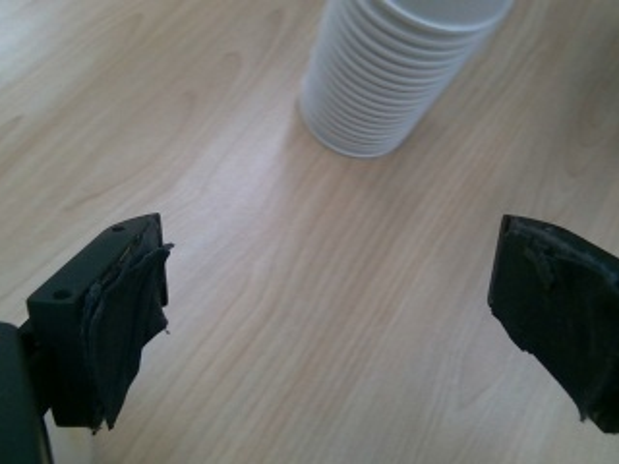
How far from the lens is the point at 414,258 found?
0.244 m

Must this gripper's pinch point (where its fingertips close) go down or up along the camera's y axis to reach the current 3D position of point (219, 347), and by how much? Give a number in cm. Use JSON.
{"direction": "down", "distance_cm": 4.9}

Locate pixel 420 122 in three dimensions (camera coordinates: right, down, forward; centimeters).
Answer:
(7.2, -7.1, 27.7)

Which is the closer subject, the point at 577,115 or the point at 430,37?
the point at 430,37

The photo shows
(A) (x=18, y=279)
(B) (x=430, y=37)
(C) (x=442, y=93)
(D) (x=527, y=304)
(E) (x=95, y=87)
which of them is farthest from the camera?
(C) (x=442, y=93)

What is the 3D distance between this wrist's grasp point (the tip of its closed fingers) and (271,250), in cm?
11.5

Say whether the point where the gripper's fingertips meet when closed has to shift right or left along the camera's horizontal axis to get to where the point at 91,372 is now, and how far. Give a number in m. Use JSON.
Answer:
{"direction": "left", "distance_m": 0.038}

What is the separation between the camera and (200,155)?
0.775 ft

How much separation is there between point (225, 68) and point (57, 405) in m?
0.233

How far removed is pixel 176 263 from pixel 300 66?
150 mm

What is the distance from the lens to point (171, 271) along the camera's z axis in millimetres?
211

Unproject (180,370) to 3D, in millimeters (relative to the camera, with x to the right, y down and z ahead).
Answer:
(-62, 66, 197)

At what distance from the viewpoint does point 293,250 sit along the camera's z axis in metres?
0.229

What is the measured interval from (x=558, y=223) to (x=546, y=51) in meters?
0.142

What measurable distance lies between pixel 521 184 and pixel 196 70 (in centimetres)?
21.8

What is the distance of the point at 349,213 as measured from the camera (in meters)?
0.244

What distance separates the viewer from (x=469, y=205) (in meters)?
0.264

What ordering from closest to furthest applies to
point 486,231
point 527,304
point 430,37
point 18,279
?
point 527,304, point 430,37, point 18,279, point 486,231

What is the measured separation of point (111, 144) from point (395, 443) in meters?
0.216

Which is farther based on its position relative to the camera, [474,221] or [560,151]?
[560,151]

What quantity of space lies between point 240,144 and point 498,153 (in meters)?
0.168

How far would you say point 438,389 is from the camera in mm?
221

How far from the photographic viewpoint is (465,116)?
28.6 centimetres

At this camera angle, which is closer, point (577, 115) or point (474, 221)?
point (474, 221)

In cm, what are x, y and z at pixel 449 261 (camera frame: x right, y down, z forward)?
(8.1, 1.7, 24.8)

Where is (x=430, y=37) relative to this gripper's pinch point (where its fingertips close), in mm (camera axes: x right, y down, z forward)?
(45, -85, 56)

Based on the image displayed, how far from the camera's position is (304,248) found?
231 mm
